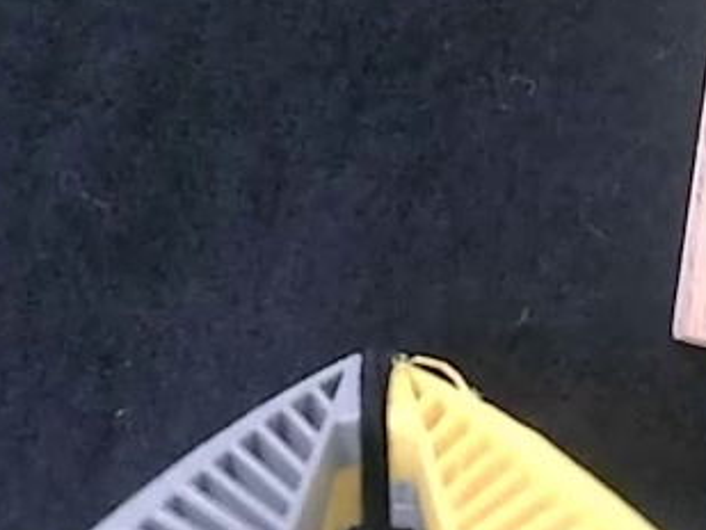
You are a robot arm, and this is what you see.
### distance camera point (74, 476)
The depth is 14 cm.

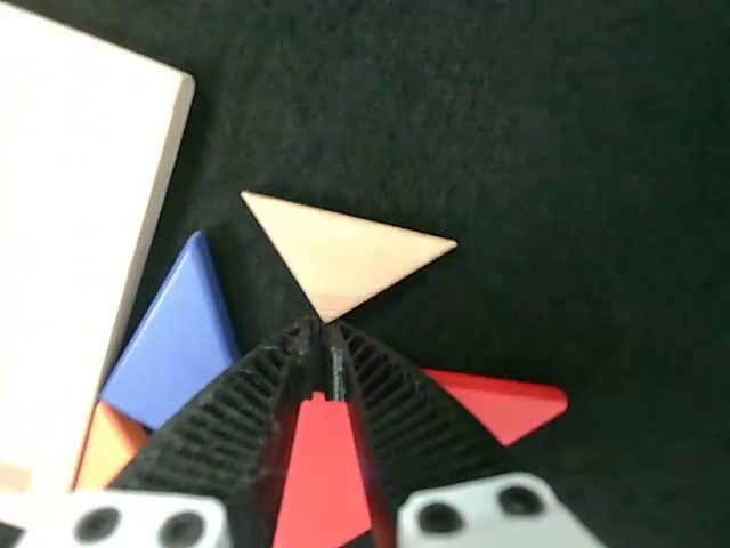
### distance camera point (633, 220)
The depth is 12 cm.

